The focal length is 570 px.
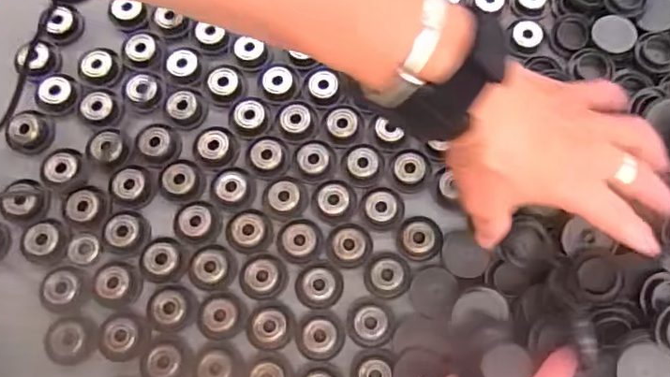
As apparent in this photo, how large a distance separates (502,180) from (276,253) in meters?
0.183

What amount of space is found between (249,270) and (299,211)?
5.4 cm

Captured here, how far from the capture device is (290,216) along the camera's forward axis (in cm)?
40.7

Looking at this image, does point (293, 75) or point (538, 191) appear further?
point (293, 75)

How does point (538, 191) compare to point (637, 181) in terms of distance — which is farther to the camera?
point (637, 181)

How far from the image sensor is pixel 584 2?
428mm

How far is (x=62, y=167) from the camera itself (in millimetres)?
422

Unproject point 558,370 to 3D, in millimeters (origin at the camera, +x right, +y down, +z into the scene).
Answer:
(126, 103, 308)

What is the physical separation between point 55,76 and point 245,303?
0.732 ft

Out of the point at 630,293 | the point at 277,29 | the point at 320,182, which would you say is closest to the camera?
the point at 277,29

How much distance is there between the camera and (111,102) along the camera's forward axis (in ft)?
1.422

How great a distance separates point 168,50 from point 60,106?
8.8 centimetres

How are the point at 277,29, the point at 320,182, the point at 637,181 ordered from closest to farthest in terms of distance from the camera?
the point at 277,29 < the point at 637,181 < the point at 320,182

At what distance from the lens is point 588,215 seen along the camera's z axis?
28.9cm

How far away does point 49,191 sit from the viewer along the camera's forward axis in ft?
1.369

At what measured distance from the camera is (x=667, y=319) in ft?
1.055

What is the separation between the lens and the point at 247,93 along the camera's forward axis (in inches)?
17.22

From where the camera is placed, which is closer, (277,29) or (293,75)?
(277,29)

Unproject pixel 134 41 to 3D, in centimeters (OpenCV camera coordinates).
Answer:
(-14.9, -11.0, 44.6)

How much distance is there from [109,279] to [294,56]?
0.677 feet

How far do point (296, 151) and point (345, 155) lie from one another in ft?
0.117

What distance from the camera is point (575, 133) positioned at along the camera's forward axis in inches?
11.01

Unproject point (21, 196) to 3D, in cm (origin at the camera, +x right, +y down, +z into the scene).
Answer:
(-21.1, 0.7, 40.6)
